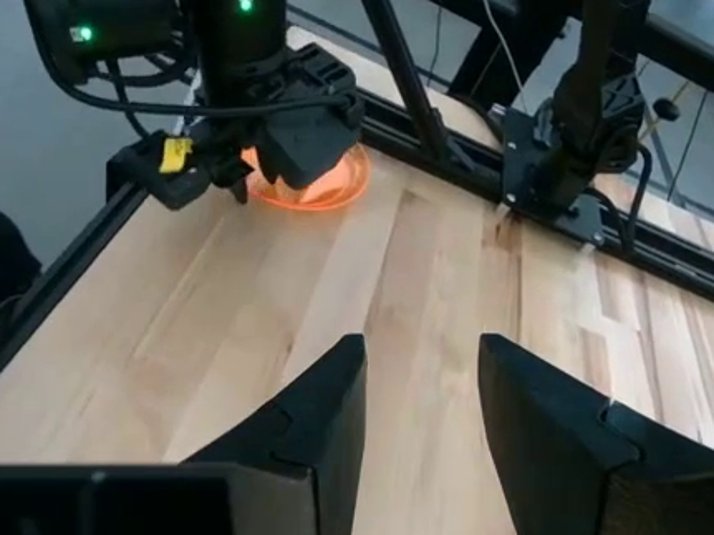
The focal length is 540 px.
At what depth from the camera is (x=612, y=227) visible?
1.998ft

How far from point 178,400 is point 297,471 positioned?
1.002ft

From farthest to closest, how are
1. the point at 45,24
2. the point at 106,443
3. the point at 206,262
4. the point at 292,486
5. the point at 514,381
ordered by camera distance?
the point at 206,262
the point at 106,443
the point at 45,24
the point at 514,381
the point at 292,486

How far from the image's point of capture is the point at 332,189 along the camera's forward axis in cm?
50.7

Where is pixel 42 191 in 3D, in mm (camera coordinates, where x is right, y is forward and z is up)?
(-780, 1355, 190)

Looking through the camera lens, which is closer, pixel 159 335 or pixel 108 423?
pixel 108 423

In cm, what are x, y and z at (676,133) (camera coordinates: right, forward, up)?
(200.1, 323.6, 83.9)

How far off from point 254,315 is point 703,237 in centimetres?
61.4

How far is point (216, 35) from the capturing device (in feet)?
1.015

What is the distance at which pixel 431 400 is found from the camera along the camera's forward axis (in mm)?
398

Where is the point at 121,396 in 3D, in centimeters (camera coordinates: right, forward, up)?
(-14.1, 32.7, -7.8)

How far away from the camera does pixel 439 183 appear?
57.6 centimetres

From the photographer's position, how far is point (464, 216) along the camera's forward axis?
55.4 centimetres

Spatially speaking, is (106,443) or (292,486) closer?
(292,486)

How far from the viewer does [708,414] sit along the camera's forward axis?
488 mm

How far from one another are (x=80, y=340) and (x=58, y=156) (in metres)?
1.304

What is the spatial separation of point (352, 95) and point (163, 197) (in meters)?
0.145

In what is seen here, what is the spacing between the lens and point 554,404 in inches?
2.89

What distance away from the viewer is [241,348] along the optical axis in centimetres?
37.3

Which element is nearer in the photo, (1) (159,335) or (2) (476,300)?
(1) (159,335)

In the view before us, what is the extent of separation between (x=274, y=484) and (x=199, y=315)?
0.354 m

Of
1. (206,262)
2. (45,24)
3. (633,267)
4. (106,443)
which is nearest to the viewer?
(45,24)

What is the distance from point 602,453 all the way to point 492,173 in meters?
0.546
